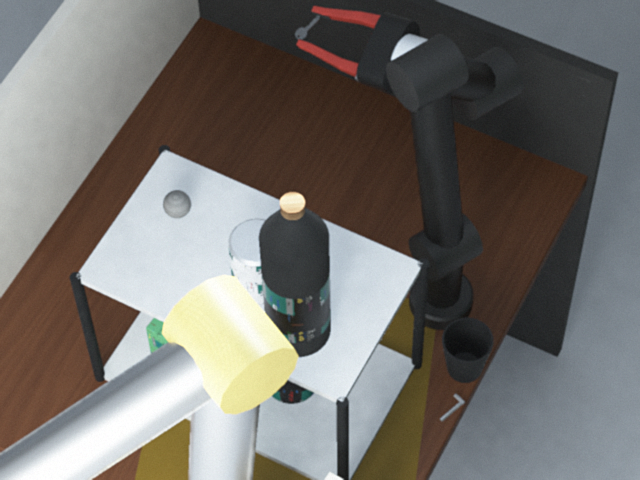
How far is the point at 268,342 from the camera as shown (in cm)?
196.4

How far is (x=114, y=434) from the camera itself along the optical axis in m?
1.999

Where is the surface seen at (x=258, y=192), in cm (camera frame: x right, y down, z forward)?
(-8.7, -6.7, 258.5)

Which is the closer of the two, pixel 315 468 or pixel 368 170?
pixel 315 468

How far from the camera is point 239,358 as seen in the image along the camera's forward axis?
195.0cm

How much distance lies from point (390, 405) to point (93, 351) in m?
0.446

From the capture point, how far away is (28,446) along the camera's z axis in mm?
2022

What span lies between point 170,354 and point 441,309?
86.0 cm

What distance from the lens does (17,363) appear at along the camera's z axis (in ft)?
9.123

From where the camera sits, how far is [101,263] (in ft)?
8.287

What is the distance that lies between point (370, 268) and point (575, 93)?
0.499 m

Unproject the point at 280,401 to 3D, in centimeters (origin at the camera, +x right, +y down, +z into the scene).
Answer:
(-5.9, 24.0, 272.0)

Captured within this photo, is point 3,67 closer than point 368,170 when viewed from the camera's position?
No

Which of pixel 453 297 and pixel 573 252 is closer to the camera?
pixel 453 297

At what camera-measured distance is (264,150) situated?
2.983m

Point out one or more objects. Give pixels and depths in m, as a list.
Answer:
- cup (466, 348): 2.768 m
- bottle (297, 274): 2.261 m

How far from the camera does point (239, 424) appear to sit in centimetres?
208.4

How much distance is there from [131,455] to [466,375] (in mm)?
510
